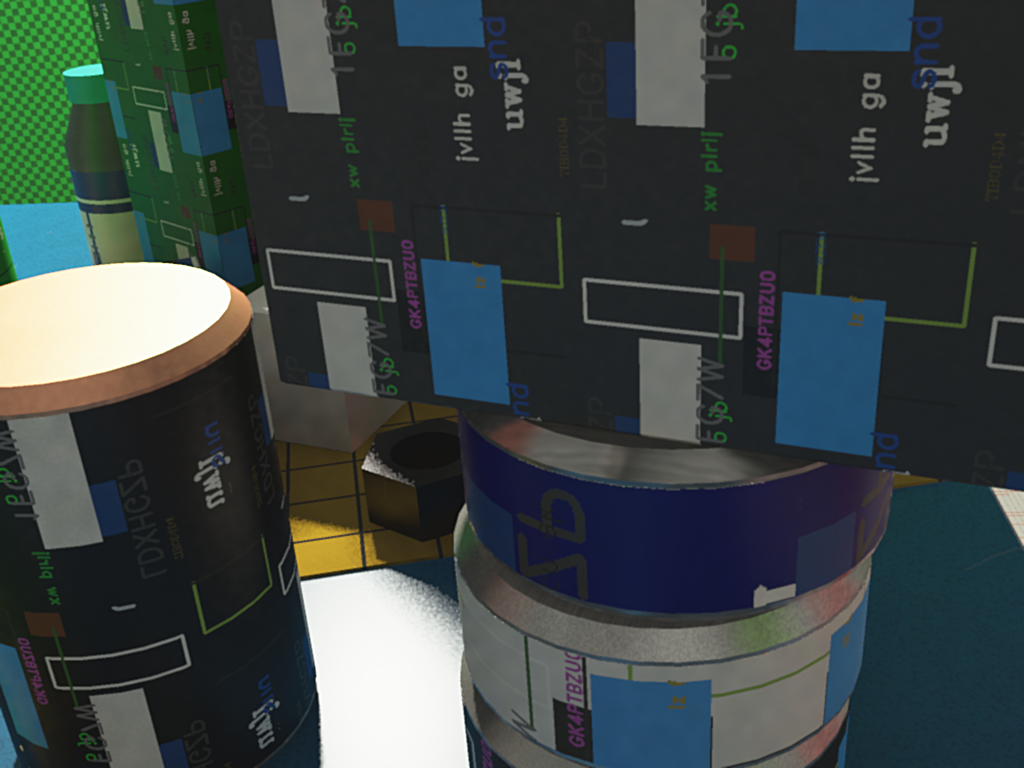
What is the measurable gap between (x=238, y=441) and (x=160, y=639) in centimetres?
4.5

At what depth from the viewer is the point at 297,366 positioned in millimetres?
209

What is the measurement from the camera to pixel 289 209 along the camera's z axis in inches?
7.62

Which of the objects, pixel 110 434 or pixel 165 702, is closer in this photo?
pixel 110 434

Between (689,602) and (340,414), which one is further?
(340,414)

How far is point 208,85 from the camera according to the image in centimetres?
46.3

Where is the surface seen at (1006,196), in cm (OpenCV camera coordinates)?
(6.5, -2.5, 14.6)

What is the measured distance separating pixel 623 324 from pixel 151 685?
0.440 ft

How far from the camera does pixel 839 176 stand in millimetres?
154

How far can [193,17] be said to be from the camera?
450 mm

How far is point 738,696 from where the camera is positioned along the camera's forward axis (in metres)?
0.198

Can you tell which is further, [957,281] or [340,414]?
[340,414]

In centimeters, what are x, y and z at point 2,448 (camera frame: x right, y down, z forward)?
(-9.6, 1.2, 20.9)

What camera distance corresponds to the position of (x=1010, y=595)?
0.307m

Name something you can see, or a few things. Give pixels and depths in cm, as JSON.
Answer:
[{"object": "nut", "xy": [411, 491], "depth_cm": 33.8}]

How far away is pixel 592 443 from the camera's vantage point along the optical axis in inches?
7.29

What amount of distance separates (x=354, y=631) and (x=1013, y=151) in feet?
0.730

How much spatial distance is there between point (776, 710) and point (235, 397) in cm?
12.4
